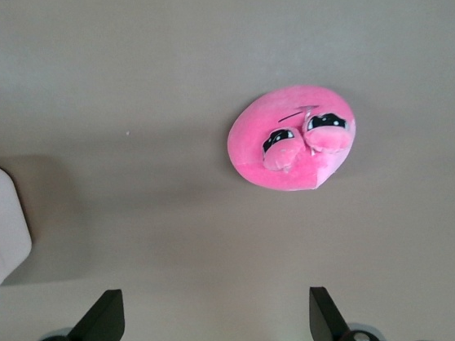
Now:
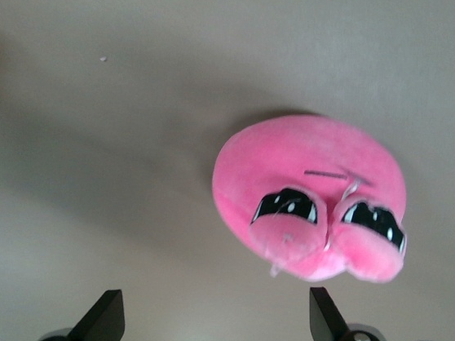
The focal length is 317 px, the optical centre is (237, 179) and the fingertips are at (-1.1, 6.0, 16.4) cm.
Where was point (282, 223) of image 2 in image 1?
[277, 146]
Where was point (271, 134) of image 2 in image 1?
[250, 114]
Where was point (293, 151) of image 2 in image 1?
[266, 115]
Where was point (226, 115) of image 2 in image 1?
[218, 123]
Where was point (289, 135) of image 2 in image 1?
[260, 109]
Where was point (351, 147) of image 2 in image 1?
[297, 95]
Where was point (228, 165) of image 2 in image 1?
[236, 145]
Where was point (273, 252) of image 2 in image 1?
[280, 162]
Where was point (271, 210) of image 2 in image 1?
[269, 146]
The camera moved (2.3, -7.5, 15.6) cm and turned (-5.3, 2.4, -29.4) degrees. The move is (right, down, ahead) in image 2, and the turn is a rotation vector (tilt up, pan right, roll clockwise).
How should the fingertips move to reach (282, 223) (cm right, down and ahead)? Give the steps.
Match in image 1: (277, 146)
Lens distortion: small
With the camera's turn undone = (277, 146) rotated by (5.3, -2.4, 29.4) degrees = (283, 138)
Shift in y = 138 - 223 = -85 px
Pixels from centre = 138 - 179 = -41 px
Depth = (focal length × move down - pixels from centre × move ahead) / shift = (317 × (-7.5) - (-41) × 15.6) / (-85) = (-2377.5 - (-639.6)) / (-85) = -1737.9 / (-85) = 20.4 cm
Right of the camera = (x - centre x) × depth / focal length = (282 - 237) × 20.4 / 317 = 2.9 cm
Down from the camera = (y - centre y) × depth / focal length = (223 - 179) × 20.4 / 317 = 2.8 cm
Offset = (right, down, depth) - fingertips = (2.9, 2.8, 20.4) - (-1.1, 6.0, 16.4) = (4.0, -3.2, 4.0) cm
Between the fingers? no
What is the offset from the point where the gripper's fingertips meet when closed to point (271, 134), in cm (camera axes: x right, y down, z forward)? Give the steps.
Match in image 1: (250, 114)
Lens distortion: small
With the camera's turn undone = (250, 114) rotated by (5.3, -2.4, 29.4) degrees = (276, 96)
Shift in y = 96 - 134 = -38 px
Pixels from centre = 96 - 179 = -83 px
Depth = (focal length × move down - pixels from centre × move ahead) / shift = (317 × (-7.5) - (-83) × 15.6) / (-38) = (-2377.5 - (-1294.8)) / (-38) = -1082.7 / (-38) = 28.5 cm
Right of the camera = (x - centre x) × depth / focal length = (271 - 237) × 28.5 / 317 = 3.1 cm
Down from the camera = (y - centre y) × depth / focal length = (134 - 179) × 28.5 / 317 = -4.0 cm
Offset = (right, down, depth) - fingertips = (3.1, -4.0, 28.5) - (-1.1, 6.0, 16.4) = (4.2, -10.0, 12.1) cm
Between the fingers? no
